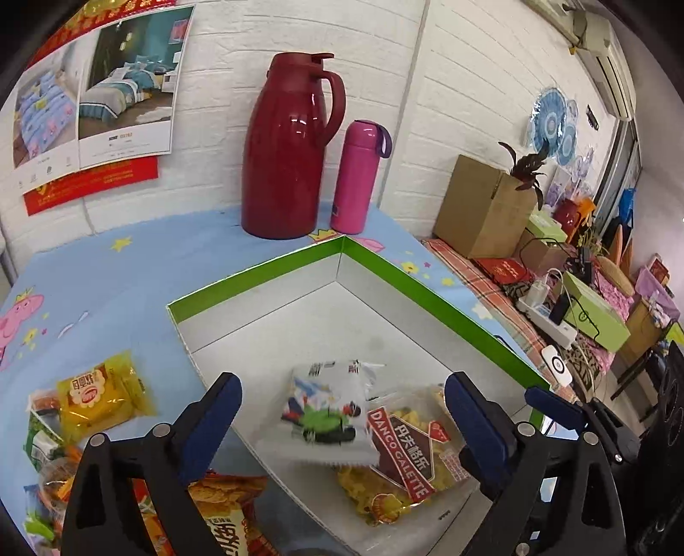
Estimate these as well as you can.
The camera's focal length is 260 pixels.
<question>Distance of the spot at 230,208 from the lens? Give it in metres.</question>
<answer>0.468</answer>
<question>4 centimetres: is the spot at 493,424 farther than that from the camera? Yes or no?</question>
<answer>Yes</answer>
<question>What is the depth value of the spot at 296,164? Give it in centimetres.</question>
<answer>34.7</answer>
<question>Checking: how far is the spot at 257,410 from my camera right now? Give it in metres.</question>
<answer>0.202</answer>
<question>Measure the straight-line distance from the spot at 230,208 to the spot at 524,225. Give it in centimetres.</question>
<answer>81.0</answer>
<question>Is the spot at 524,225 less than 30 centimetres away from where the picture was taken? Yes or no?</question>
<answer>No</answer>
